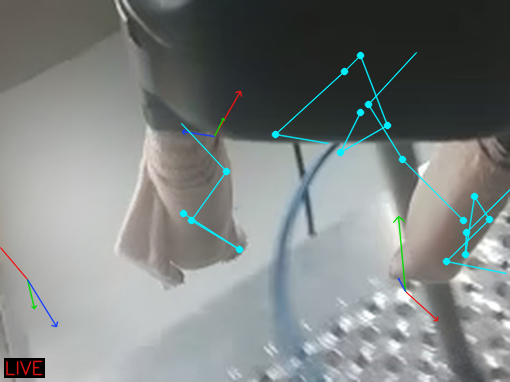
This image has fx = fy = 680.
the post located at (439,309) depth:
0.8 ft
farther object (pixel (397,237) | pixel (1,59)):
Pixel (1,59)
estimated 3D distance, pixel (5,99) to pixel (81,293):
3.6 ft
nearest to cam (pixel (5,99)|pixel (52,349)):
Pixel (52,349)
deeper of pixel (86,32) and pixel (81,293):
Pixel (86,32)
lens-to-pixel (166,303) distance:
4.4 ft
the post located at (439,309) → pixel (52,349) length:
4.1 ft
